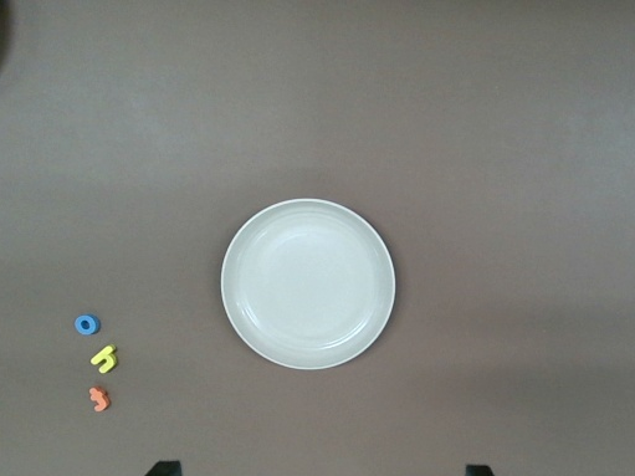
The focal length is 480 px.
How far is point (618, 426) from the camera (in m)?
0.61
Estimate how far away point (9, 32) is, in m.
0.52
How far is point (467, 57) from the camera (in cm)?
52.2
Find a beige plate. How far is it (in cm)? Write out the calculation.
Pixel: (308, 282)
Opposite edges: (220, 284), (395, 284)
Size in the image = 395 - 220 = 175 px
Real size ≈ 20.1 cm
Distance = focal length × real size / size in the image = 480 × 20.1 / 175 = 55.1 cm
